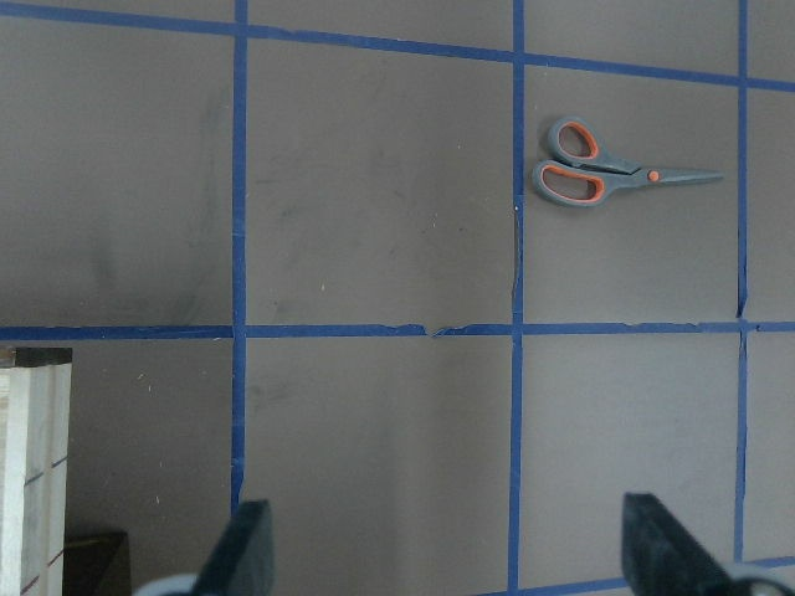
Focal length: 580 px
In the pointing direction, the distance still to close between the jaws and the scissors at (605, 173) is 14.9 inches.
The left/right displacement of the scissors at (605, 173) relative to the tool tip is 6.7 inches right.
For the fingers to point right at the scissors at (605, 173), the wrist-cam view says move up.
